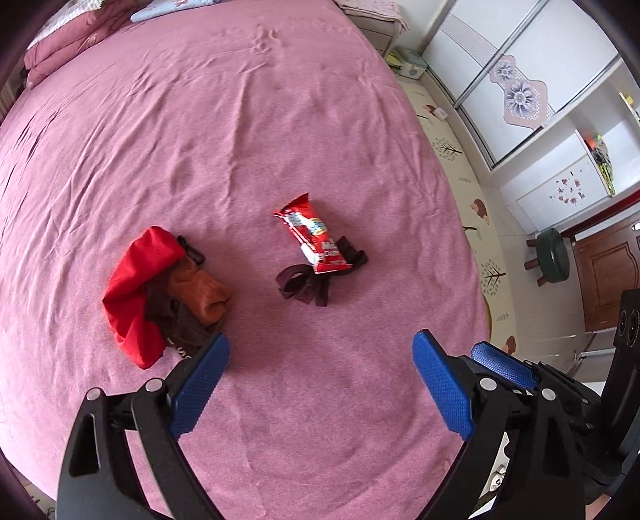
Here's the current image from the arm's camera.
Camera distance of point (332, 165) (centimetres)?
33.0 centimetres
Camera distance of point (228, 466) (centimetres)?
19.9 centimetres
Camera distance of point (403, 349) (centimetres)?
28.0 centimetres
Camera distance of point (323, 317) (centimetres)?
27.2 centimetres
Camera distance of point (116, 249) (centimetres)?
23.8 centimetres
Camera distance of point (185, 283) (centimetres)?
22.1 centimetres
